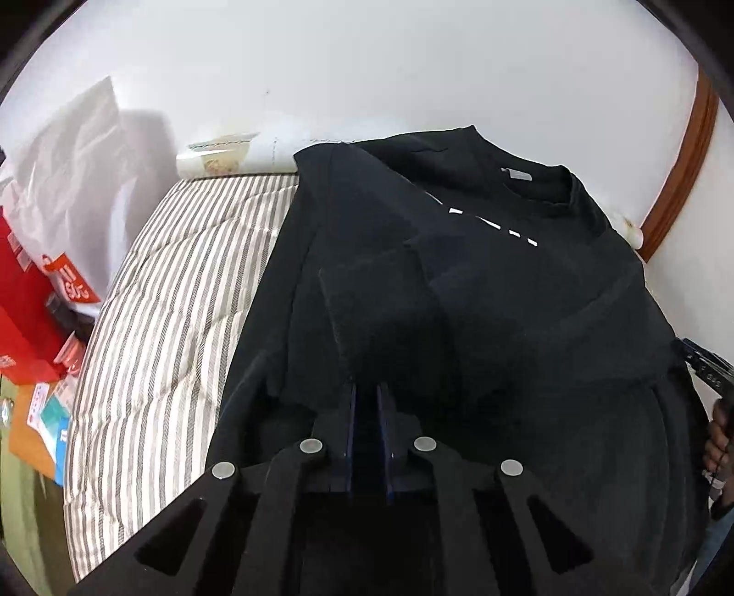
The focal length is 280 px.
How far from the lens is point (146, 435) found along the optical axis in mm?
111

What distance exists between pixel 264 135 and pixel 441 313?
276 mm

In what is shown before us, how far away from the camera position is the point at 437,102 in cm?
24.2

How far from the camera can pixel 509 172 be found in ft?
0.94

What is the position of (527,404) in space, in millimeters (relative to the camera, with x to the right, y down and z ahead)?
(99, 53, 144)

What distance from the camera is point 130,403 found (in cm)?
11.8

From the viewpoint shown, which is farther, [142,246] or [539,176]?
[539,176]

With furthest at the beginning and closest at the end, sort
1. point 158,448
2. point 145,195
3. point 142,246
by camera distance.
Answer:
point 145,195 > point 142,246 > point 158,448

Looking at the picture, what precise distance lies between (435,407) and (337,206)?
0.486 ft

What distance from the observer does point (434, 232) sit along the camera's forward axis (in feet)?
0.59

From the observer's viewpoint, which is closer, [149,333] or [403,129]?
[149,333]

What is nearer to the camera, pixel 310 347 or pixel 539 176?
pixel 310 347

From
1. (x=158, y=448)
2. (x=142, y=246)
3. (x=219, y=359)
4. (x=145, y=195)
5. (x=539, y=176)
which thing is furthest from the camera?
(x=539, y=176)

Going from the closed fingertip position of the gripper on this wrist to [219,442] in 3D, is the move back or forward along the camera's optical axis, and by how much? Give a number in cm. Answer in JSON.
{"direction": "back", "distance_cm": 2.8}

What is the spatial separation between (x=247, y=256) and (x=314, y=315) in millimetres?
92

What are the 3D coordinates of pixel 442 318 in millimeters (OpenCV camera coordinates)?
(39, 1, 135)

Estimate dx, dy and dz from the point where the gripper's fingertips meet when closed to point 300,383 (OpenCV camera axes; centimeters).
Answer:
(-2.9, -0.3, -0.1)

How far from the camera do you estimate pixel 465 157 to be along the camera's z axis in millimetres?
277

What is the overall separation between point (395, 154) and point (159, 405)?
0.30m

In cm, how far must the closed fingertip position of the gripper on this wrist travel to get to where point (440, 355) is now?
4.1

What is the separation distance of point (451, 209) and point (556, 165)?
9.05 inches

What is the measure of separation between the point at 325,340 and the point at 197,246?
148 mm

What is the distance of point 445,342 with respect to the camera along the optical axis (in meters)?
0.13

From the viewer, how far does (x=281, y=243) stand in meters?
0.19

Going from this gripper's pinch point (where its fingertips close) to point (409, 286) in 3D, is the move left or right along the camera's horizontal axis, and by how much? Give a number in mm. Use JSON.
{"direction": "right", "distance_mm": 25}

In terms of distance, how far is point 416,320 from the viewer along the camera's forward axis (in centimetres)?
13.4

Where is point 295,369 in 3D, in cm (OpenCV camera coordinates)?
(-3.2, 2.5, 13.2)
